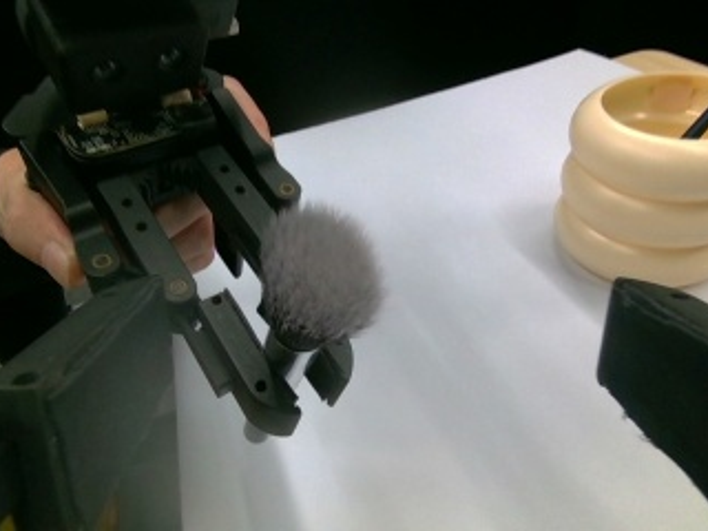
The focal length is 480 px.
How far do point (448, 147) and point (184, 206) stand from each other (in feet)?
1.044

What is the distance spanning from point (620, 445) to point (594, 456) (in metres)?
0.014

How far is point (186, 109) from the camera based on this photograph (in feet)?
0.530

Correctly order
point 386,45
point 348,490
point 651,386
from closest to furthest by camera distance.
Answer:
point 651,386 < point 348,490 < point 386,45

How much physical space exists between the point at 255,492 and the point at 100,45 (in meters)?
0.204

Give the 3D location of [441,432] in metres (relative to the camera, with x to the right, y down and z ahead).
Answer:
(0.044, 0.085, 0.246)

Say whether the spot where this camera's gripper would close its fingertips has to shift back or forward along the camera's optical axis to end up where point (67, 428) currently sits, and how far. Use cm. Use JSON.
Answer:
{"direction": "back", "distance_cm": 5.6}

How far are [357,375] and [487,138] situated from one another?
0.277 metres

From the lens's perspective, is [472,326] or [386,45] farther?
[386,45]

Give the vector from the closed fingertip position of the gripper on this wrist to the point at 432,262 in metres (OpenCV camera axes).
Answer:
(0.049, -0.009, 0.225)

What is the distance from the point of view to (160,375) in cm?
8.5

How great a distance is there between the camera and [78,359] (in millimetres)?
62

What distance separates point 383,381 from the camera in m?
0.273

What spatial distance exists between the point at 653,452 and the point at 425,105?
0.393 meters

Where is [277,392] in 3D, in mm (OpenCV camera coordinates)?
(-19, 32, 119)

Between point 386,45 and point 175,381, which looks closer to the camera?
point 175,381

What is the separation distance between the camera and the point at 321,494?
0.759 ft

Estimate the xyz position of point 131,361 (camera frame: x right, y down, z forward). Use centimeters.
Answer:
(-3.5, 1.5, 7.4)

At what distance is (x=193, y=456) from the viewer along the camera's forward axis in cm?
25.4

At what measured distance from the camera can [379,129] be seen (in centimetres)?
49.1

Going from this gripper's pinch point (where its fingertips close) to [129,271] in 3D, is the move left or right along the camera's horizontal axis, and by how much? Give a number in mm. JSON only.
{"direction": "left", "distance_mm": 69}

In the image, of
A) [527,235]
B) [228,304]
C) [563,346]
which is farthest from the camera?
[527,235]

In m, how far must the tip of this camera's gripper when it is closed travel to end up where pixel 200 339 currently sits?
0.052

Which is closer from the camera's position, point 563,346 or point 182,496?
point 182,496

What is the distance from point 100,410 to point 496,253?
30.3cm

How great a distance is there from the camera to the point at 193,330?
13.1cm

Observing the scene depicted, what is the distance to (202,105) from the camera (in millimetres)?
165
